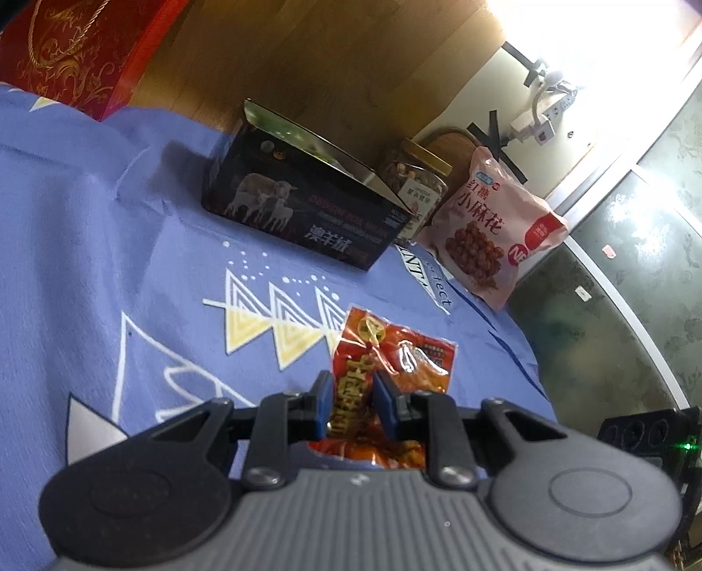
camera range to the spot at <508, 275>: 22.1 inches
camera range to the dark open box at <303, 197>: 10.9 inches
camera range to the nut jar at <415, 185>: 17.9 inches
